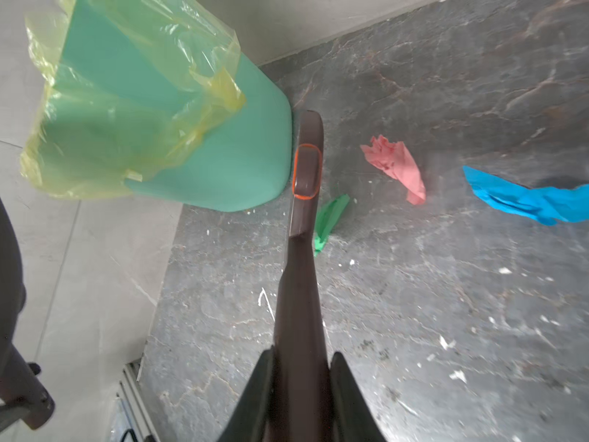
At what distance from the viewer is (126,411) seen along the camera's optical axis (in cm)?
60.1

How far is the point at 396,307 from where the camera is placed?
245 mm

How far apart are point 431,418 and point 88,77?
377 mm

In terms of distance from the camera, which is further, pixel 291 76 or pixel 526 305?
pixel 291 76

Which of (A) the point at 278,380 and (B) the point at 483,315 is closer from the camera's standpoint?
(A) the point at 278,380

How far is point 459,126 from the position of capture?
238 millimetres

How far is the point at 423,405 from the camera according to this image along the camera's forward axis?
0.215 m

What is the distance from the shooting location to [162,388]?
51.8 cm

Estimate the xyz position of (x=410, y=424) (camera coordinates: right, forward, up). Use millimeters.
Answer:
(105, 219, -172)

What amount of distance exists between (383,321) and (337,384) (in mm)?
201

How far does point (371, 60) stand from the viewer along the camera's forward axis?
32.1 centimetres

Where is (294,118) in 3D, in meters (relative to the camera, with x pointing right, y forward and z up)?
(0.000, 0.400, 0.154)

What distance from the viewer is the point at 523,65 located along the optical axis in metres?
0.213

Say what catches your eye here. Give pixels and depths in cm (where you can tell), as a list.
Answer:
- brown brush (302,267)
- bin (178,144): 24.2 cm

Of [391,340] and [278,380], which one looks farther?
[391,340]

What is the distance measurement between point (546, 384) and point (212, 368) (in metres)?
0.424

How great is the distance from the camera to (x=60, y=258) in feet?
1.785

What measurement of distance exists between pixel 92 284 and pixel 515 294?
76.4 centimetres
